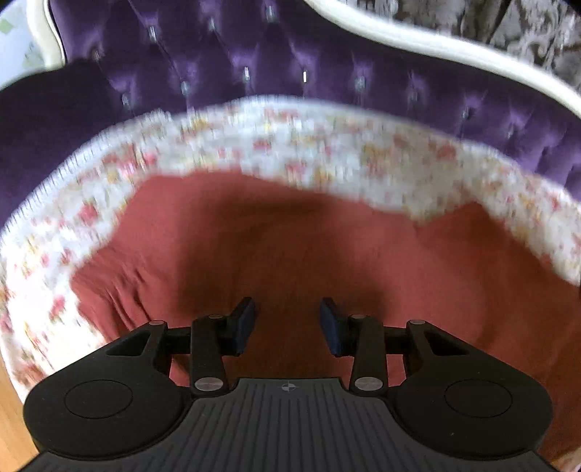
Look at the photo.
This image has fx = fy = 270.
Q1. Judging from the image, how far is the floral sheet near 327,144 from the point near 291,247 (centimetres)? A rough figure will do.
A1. 19 cm

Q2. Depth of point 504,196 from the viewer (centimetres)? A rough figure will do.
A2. 27 cm

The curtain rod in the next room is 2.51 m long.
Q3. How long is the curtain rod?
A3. The curtain rod is 2.51 m long.

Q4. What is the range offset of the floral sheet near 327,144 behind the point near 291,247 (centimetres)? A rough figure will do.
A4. 13 cm

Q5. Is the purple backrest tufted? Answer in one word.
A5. Yes

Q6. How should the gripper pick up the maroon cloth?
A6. Pinch a fold and lift gently

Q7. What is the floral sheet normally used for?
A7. Covering a bed or sofa

